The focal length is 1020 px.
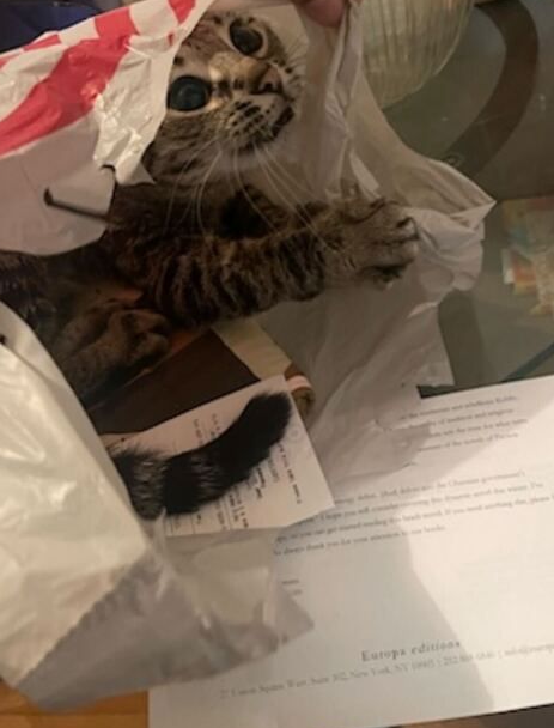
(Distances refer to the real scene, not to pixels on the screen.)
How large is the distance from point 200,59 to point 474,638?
0.35 m

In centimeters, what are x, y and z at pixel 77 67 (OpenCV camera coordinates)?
(-10, -15, 53)

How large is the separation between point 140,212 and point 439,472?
0.26 meters

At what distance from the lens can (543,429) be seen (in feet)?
1.75

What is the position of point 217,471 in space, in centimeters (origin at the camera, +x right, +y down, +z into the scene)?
(-3, 5, 52)

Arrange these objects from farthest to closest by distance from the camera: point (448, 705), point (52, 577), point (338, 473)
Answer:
point (338, 473) > point (448, 705) > point (52, 577)

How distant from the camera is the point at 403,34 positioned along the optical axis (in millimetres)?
719

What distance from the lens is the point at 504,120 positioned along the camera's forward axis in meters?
0.74

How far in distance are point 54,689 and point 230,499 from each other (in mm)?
152

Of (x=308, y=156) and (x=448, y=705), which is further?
(x=308, y=156)

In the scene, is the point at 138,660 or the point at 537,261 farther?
the point at 537,261

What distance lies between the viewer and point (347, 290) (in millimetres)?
613

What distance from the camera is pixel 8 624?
14.7 inches

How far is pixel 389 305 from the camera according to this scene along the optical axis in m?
0.61

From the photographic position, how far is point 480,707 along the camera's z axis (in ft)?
1.48

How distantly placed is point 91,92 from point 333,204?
157mm

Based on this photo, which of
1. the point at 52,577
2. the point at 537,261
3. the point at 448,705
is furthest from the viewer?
the point at 537,261

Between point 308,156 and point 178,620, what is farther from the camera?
point 308,156

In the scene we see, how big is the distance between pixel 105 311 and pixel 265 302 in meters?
0.11

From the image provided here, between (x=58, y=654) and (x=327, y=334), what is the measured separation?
0.97 ft

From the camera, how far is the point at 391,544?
504 mm

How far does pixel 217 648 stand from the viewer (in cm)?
41

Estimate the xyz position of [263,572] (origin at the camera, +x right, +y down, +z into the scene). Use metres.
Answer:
(-0.01, 0.09, 0.45)
